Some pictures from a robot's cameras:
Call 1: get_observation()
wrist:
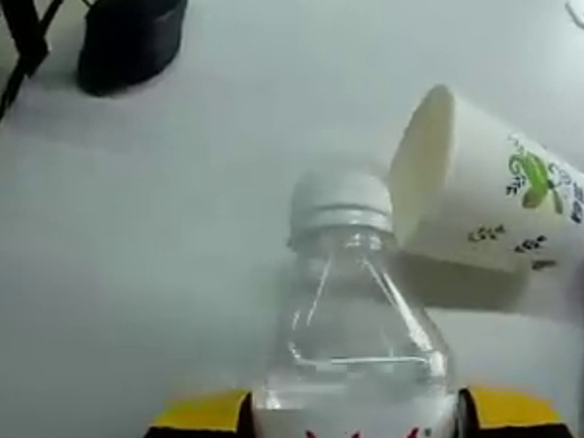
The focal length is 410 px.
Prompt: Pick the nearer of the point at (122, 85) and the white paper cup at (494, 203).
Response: The white paper cup at (494, 203).

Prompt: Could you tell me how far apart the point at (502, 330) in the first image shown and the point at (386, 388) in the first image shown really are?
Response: 10.8 centimetres.

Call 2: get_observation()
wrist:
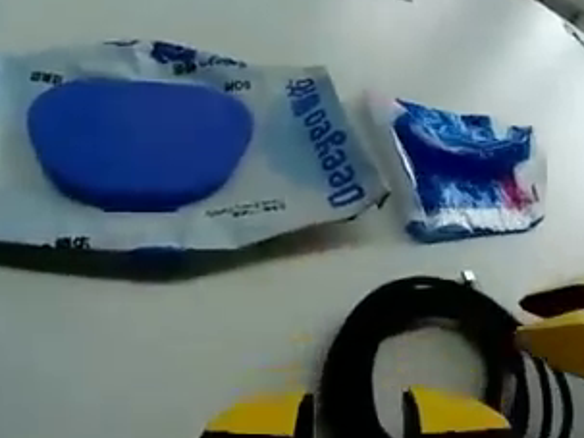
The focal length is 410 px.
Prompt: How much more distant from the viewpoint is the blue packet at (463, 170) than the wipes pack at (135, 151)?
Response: 7.4 centimetres.

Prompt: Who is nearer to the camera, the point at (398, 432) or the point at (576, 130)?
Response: The point at (398, 432).

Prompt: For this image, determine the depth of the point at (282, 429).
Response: 9.4 centimetres.

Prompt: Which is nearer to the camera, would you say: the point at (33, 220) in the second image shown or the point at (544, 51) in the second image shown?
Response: The point at (33, 220) in the second image shown.

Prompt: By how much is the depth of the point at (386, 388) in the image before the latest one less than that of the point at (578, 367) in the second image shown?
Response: 5.0 centimetres.

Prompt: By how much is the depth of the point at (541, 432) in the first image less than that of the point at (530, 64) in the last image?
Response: 42.7 centimetres.

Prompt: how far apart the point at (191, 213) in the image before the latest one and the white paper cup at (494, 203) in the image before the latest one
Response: 12.1 centimetres.

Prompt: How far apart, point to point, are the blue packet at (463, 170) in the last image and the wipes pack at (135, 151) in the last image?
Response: 18.8 centimetres.

